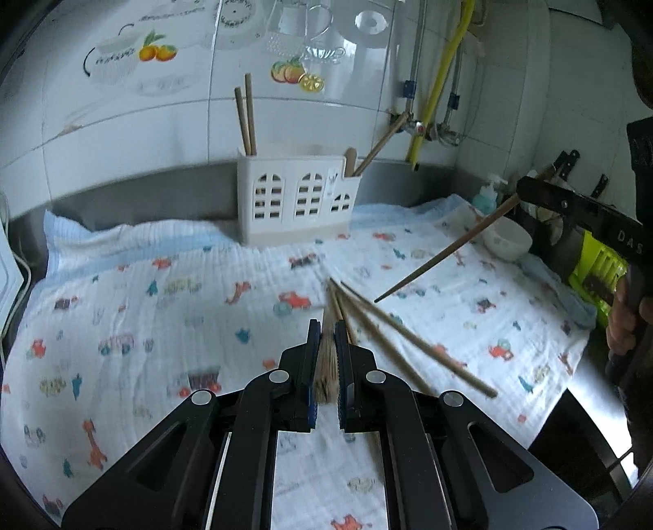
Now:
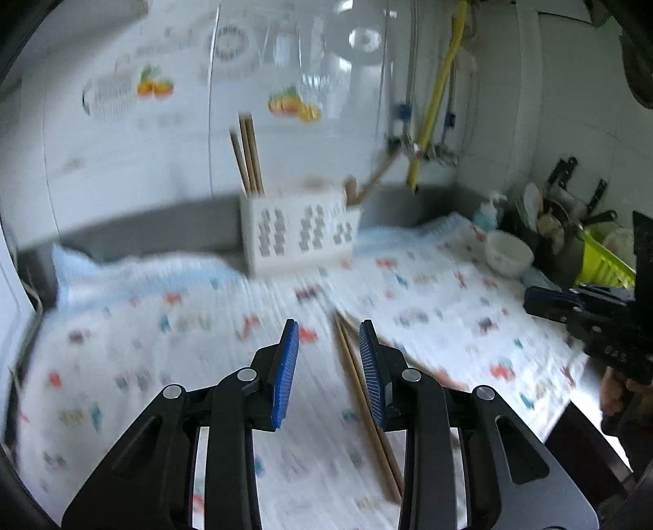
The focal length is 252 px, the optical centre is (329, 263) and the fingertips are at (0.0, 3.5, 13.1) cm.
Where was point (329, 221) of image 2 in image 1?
[327, 189]
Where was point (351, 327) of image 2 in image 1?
[346, 296]
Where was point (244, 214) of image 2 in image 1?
[240, 178]
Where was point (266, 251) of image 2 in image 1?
[261, 214]
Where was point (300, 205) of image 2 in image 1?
[299, 170]
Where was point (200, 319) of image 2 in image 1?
[189, 284]
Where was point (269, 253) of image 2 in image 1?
[264, 217]
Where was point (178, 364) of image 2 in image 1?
[164, 329]
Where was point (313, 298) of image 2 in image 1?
[307, 266]
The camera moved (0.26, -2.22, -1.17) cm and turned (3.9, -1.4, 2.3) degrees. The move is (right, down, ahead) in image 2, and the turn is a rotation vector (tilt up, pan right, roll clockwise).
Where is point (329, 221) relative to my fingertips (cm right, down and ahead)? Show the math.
In image 1: (327, 189)
Lens distortion: too large to triangulate
Depth by eye ≈ 38.1 cm
Right of the camera = (x - centre x) × depth / focal length = (329 - 329) × 38.1 / 252 = 0.0 cm
Down from the camera = (y - centre y) × depth / focal length = (221 - 263) × 38.1 / 252 = -6.4 cm
Offset = (right, down, depth) - fingertips = (0.0, -6.4, 38.1) - (0.0, 3.5, 13.1) = (0.0, -9.9, 25.0) cm
Would the fingertips close on that exact spot? no
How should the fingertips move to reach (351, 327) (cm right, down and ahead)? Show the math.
In image 1: (346, 296)
Lens distortion: too large to triangulate
Depth by eye ≈ 31.0 cm
Right of the camera ≈ 2.8 cm
Down from the camera ≈ 8.1 cm
Offset = (right, down, depth) - fingertips = (2.8, 8.1, 31.0) - (0.0, 3.5, 13.1) = (2.8, 4.6, 17.9) cm
Would the fingertips close on that exact spot? no
